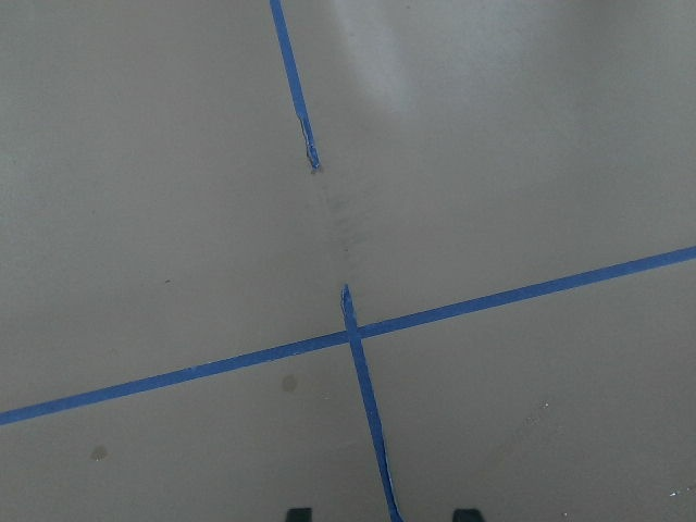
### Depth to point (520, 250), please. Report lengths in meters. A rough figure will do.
0.43 m

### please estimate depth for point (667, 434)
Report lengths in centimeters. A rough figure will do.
39 cm

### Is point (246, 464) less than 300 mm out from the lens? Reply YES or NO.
NO

